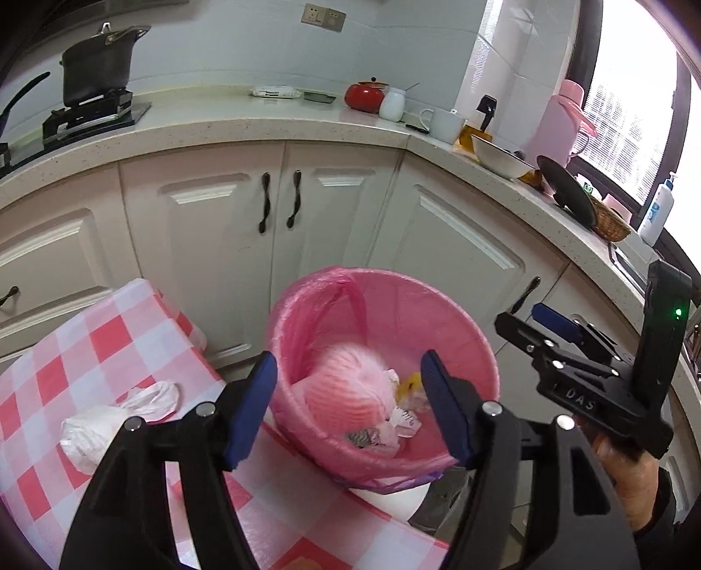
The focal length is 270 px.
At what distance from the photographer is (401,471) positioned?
0.539ft

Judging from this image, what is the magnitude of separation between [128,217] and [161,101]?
0.571m

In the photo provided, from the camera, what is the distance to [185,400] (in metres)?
0.221

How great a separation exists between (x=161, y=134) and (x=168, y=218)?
0.524 ft

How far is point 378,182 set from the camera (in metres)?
0.616

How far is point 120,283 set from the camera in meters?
0.386

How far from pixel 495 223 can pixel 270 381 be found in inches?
19.60

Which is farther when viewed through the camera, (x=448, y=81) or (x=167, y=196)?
(x=448, y=81)

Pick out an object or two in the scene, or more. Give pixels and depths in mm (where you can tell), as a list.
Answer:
- checked tablecloth (110, 333)
- blurred pink foam net (351, 390)
- crumpled white plastic bag (110, 421)
- pink-lined trash bin (460, 333): 314 mm

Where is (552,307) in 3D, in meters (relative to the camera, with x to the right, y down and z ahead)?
(0.375, 0.035, 0.397)

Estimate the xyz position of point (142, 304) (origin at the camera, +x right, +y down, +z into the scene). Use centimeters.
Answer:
(-27.9, 2.1, 28.5)

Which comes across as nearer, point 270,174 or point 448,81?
point 270,174

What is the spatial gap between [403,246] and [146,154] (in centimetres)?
60.3

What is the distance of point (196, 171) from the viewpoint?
362mm

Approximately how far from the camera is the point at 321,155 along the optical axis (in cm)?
48.4

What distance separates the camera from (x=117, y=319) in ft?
0.835

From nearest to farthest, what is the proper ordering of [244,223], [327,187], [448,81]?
[244,223], [327,187], [448,81]

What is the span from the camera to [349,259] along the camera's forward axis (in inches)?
30.00
